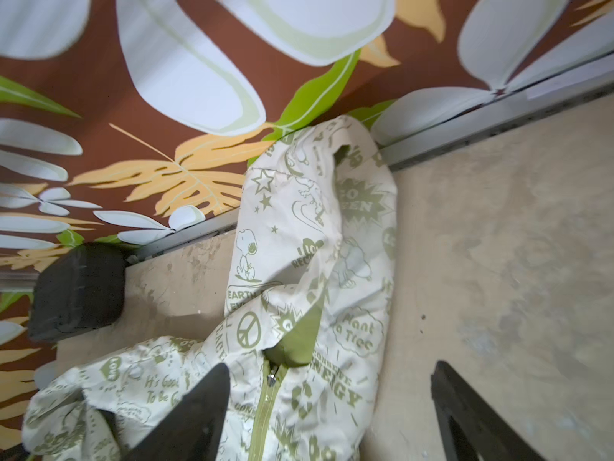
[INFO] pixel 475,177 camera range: 209 millimeters.
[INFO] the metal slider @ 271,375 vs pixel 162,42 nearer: Pixel 162,42.
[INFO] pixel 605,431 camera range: 145 millimeters.
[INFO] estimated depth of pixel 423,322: 214 millimeters.
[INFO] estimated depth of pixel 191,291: 402 millimeters.
